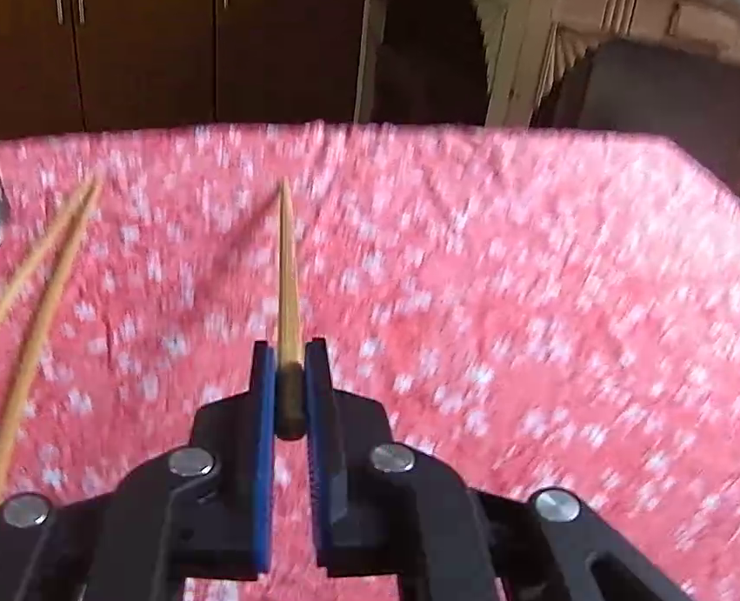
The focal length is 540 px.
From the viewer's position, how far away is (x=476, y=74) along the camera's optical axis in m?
1.077

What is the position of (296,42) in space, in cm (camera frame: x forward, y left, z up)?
(130.8, 18.4, 69.0)

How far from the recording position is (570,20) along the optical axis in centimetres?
63.4

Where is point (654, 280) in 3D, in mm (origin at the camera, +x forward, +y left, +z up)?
(331, -196, 7)

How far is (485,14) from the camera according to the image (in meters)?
0.707

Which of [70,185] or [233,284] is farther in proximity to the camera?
[70,185]

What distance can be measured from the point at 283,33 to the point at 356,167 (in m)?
1.106

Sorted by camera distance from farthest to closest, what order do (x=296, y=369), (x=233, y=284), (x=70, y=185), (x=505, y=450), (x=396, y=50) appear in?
(x=396, y=50), (x=70, y=185), (x=233, y=284), (x=505, y=450), (x=296, y=369)

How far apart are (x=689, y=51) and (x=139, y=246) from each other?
88.5 cm

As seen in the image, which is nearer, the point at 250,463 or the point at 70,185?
the point at 250,463

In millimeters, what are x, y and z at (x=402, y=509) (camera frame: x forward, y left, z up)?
(77, -6, -32)

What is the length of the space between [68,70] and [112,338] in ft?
4.215

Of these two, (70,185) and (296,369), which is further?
(70,185)

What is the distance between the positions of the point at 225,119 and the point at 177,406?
1.355m

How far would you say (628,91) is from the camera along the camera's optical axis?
139.1 cm

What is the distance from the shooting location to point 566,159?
17.61 inches

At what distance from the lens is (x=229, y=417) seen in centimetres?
9.5

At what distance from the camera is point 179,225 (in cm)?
29.8

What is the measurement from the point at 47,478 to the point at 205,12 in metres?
1.310

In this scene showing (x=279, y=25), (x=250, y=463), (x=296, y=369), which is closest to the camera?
(x=250, y=463)

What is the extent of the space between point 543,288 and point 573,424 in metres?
0.097

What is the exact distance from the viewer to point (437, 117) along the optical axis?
1.085 metres

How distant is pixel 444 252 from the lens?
1.048ft
